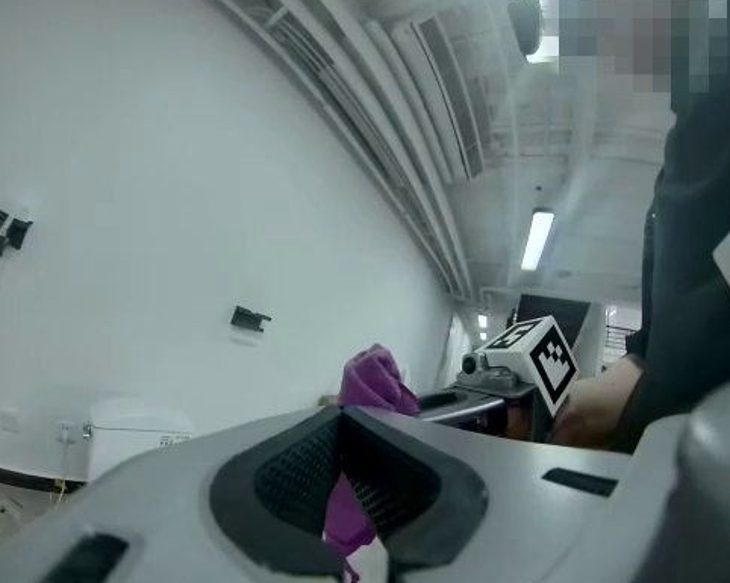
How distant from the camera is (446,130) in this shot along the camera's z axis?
4.697ft

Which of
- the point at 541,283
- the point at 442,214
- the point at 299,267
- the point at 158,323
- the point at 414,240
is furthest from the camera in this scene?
the point at 541,283

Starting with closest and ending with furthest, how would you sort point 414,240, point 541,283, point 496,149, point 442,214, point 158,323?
point 158,323 < point 496,149 < point 442,214 < point 414,240 < point 541,283

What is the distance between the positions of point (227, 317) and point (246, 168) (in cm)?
75.7

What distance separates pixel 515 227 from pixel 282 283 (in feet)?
7.657

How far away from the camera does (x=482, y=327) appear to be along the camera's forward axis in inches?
210.47

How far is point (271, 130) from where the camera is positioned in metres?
1.062

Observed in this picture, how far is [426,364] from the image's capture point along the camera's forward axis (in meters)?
3.633

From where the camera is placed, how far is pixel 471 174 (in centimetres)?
169.6

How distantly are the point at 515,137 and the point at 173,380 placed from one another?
241.8cm

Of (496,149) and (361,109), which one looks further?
(496,149)

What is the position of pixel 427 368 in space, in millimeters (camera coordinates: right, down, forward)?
(1088, 1312, 3777)

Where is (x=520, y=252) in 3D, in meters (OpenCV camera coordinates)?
(2.025, -0.512, 2.720)

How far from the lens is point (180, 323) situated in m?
0.804

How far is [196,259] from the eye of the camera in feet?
2.768

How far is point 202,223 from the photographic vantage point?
847mm

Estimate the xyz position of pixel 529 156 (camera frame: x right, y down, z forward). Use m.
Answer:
(1.383, -1.108, 1.562)

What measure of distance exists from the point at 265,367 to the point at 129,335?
0.725 m

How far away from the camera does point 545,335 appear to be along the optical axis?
167 mm

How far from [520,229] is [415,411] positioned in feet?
9.673

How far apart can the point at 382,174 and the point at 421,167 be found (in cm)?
34.4

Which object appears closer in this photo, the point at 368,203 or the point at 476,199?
the point at 368,203
